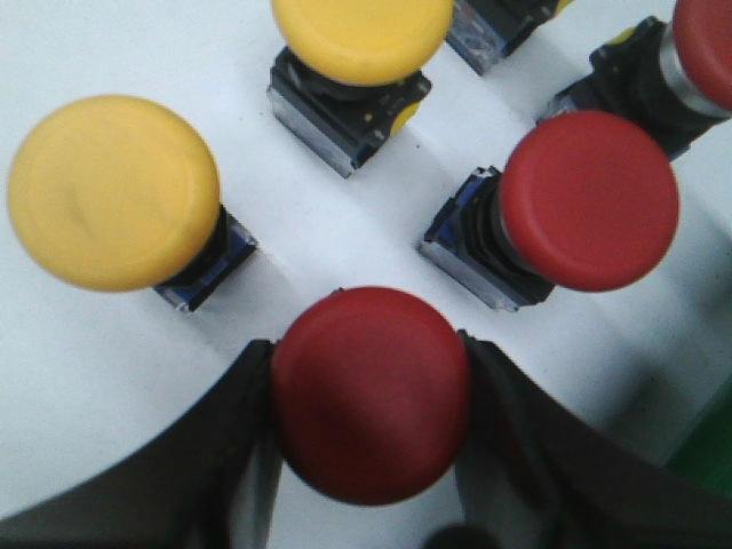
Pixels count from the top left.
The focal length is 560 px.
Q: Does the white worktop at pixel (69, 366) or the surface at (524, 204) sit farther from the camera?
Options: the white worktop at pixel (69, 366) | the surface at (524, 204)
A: the white worktop at pixel (69, 366)
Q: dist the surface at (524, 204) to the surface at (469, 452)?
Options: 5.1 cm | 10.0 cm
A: 5.1 cm
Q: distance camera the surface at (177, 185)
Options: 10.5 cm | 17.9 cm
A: 10.5 cm
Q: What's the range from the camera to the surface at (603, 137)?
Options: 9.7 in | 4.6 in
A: 4.6 in
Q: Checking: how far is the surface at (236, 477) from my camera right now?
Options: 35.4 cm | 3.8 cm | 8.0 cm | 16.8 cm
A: 8.0 cm
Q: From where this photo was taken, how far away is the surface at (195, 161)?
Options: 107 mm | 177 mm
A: 107 mm
